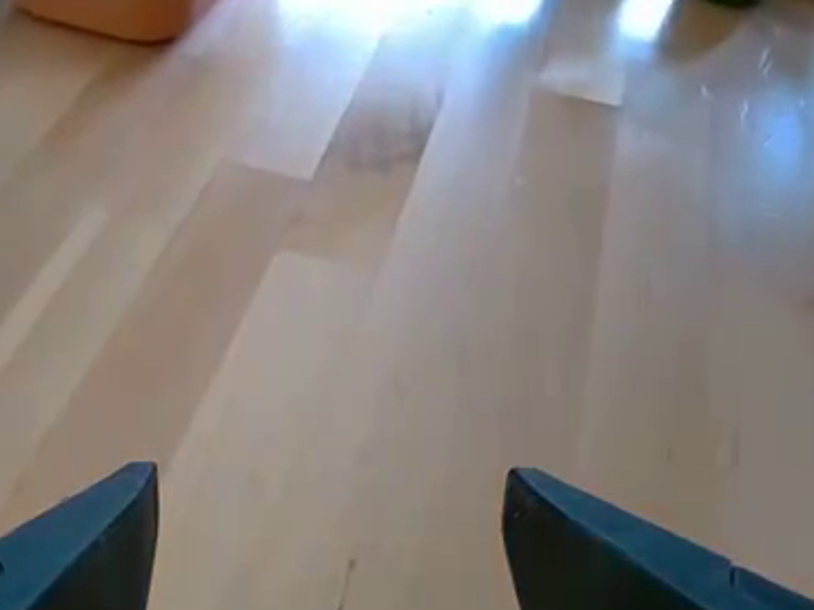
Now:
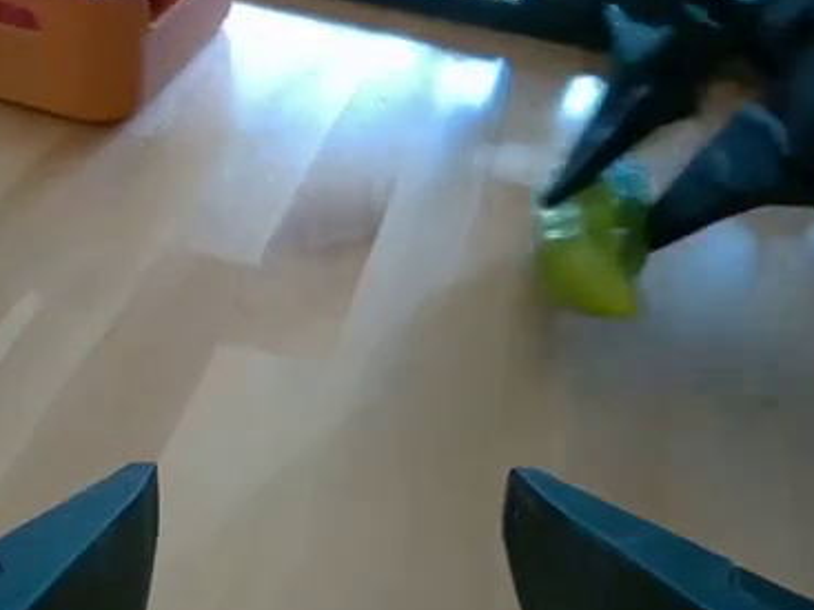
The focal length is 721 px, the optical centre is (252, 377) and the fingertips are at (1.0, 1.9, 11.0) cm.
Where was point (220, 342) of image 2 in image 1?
[274, 257]
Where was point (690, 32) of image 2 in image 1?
out of view
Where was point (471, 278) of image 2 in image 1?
[519, 192]
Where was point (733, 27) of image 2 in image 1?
out of view
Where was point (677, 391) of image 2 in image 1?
[721, 298]
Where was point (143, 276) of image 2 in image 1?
[198, 191]
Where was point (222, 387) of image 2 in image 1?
[278, 298]
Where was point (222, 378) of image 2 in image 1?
[275, 295]
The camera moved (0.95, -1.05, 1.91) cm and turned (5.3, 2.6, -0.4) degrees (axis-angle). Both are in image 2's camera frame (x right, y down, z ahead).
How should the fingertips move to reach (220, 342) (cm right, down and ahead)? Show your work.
Same point in image 1: (274, 257)
Lens distortion: small
With the camera's turn undone = (274, 257) rotated by (-5.3, -2.6, 0.4) degrees = (242, 325)
Shift in x = 242 - 220 = 22 px
Pixels from centre = 242 - 252 = -10 px
Depth = (focal length * move right - pixels from centre * move ahead) / shift = (721 * 0.95 - (-10) * 1.91) / 22 = (684.95 - (-19.1)) / 22 = 704.05 / 22 = 32.0 cm
Right of the camera = (x - centre x) * depth / focal length = (220 - 252) * 32.0 / 721 = -1.4 cm
Down from the camera = (y - centre y) * depth / focal length = (342 - 377) * 32.0 / 721 = -1.6 cm
From the fingertips = (right, down, depth) - fingertips = (-1.4, -1.6, 32.0) - (1.0, 1.9, 11.0) = (-2.4, -3.5, 21.0) cm
Would the fingertips close on that exact spot? no
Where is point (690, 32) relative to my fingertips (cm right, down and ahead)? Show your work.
Same point in image 1: out of view, so can't triangulate
Depth by eye ≈ 25.0 cm
Right of the camera ≈ 15.4 cm
Down from the camera ≈ -12.1 cm
From the fingertips = (right, down, depth) - fingertips = (15.4, -12.1, 25.0) - (1.0, 1.9, 11.0) = (14.4, -14.0, 14.0) cm
Would the fingertips close on that exact spot? no
